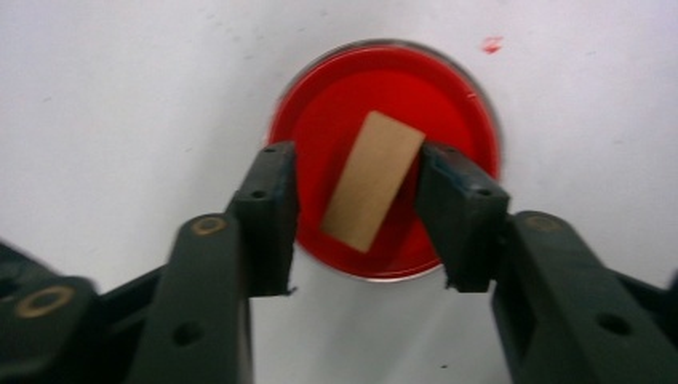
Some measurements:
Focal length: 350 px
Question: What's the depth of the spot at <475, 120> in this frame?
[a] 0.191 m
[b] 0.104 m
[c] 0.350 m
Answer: [b]

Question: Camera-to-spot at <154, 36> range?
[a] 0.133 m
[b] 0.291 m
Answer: [a]

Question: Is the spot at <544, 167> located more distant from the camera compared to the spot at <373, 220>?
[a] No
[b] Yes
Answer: [b]

